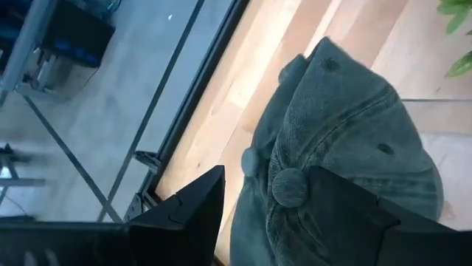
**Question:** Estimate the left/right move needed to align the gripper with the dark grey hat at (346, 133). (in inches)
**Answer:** Right by 1.7 in.

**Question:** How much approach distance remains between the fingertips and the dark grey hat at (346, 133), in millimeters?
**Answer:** Around 14 mm.

